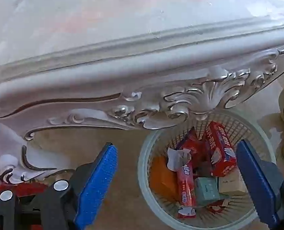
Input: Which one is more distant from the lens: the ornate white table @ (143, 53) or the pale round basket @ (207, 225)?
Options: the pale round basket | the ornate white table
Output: the pale round basket
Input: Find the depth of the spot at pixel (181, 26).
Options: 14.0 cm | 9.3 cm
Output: 14.0 cm
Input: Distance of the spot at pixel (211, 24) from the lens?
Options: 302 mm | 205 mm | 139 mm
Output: 139 mm
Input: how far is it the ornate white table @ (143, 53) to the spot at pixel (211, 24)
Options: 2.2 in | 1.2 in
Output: 2.2 in
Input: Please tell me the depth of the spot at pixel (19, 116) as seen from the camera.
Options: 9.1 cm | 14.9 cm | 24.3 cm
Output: 24.3 cm
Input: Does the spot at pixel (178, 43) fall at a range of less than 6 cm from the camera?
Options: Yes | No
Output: No
